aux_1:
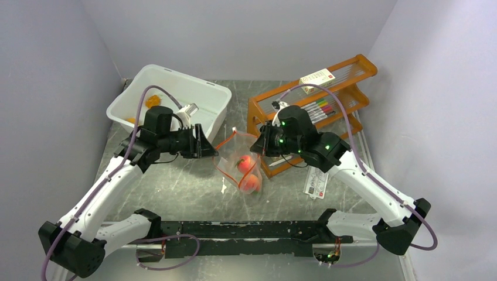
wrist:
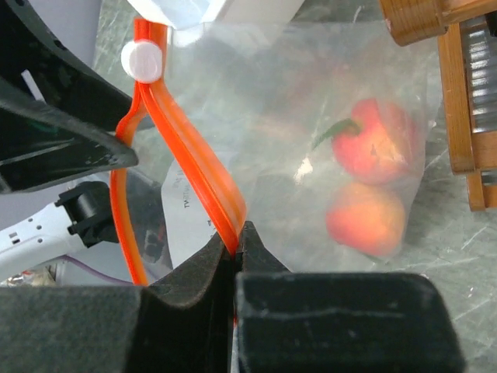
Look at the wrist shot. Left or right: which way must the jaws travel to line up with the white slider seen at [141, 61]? Left.
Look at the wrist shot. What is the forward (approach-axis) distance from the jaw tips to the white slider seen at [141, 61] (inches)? About 1 inch.
